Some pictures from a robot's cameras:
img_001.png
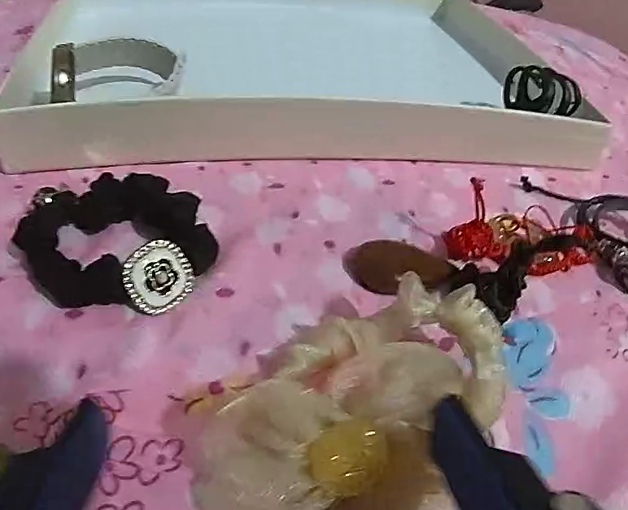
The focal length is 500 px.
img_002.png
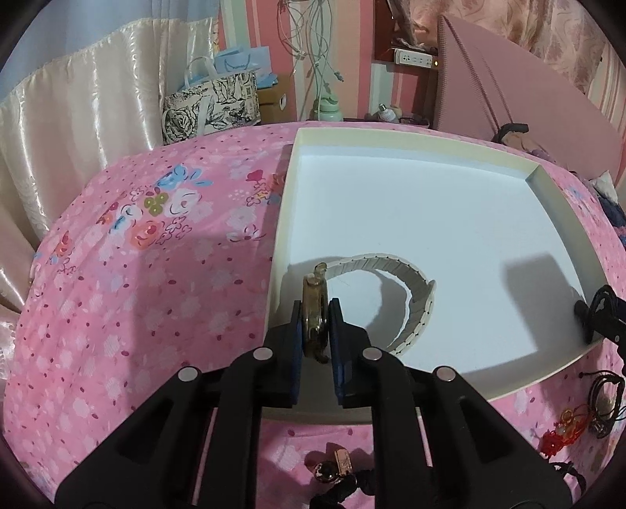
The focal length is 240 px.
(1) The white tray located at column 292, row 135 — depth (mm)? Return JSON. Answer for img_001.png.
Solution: {"estimate_mm": 218}
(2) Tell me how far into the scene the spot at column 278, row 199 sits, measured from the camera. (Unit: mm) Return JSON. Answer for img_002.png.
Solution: {"estimate_mm": 202}
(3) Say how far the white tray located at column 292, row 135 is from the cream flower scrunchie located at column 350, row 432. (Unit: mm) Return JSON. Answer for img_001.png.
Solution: {"estimate_mm": 145}
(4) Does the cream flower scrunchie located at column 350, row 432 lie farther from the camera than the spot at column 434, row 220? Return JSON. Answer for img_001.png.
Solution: {"estimate": false}
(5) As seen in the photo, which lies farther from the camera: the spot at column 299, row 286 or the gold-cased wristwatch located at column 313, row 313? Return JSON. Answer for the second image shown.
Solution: {"estimate": "spot at column 299, row 286"}
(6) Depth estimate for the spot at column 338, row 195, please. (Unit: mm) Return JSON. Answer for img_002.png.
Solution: {"estimate_mm": 202}
